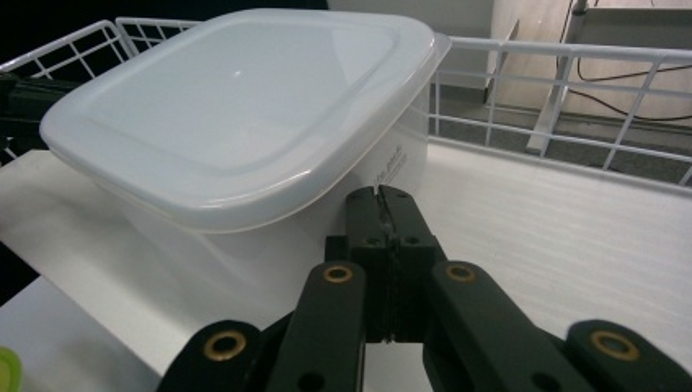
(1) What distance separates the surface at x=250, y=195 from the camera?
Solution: roughly 8.7cm
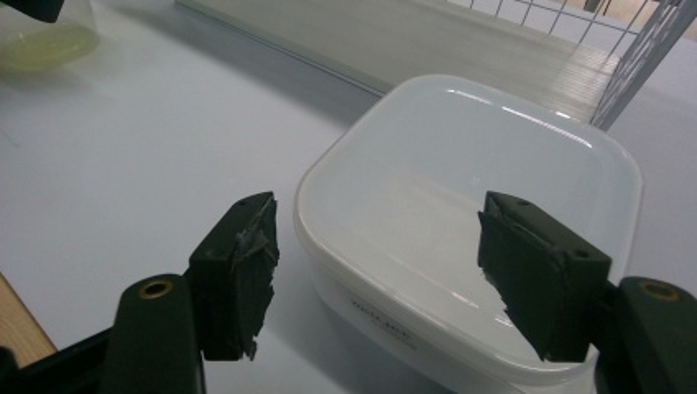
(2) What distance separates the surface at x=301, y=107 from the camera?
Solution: roughly 26.9cm
